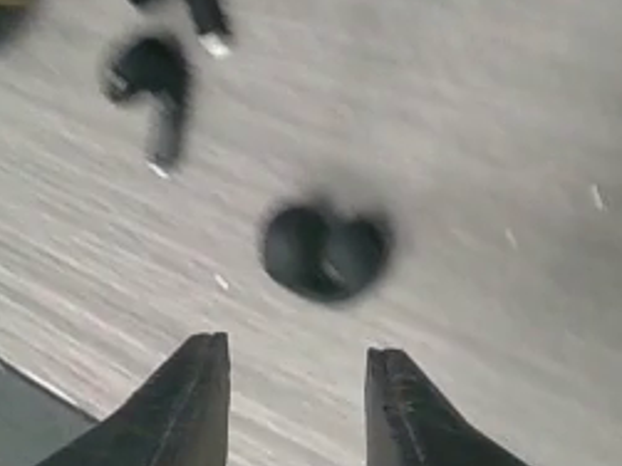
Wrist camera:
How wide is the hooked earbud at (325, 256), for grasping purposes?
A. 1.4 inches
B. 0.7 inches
B. 0.7 inches
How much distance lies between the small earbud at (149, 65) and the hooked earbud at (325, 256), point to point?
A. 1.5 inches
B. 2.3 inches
B. 2.3 inches
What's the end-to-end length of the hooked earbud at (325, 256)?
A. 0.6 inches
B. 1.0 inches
B. 1.0 inches
